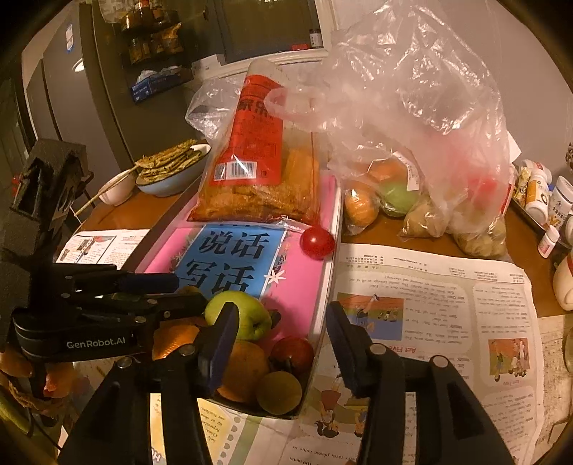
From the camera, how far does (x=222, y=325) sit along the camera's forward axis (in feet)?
0.300

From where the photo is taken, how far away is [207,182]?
0.267 m

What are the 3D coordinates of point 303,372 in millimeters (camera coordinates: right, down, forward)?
(11, 73, 116)

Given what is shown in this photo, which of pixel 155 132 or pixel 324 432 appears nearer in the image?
pixel 324 432

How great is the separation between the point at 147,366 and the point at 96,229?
509 mm

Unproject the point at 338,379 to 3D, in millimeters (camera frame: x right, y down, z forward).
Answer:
(40, 96, 139)

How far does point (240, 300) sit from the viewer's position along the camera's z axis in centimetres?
14.6

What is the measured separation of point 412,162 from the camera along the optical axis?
183 millimetres

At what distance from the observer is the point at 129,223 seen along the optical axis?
1.152 feet

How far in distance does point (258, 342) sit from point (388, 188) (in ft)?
0.648

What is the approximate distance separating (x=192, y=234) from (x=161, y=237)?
0.044m

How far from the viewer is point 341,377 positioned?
0.457ft

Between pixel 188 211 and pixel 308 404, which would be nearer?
pixel 308 404

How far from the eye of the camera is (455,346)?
0.130m

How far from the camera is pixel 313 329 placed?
6.34 inches

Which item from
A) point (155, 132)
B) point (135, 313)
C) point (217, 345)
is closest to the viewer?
point (217, 345)

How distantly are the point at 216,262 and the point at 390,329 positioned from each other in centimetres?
18.2

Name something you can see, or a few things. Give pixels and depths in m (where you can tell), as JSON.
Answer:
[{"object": "tomato", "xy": [317, 243], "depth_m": 0.192}, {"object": "clear plastic bag", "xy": [411, 143]}, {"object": "apple", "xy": [248, 314], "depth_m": 0.141}]
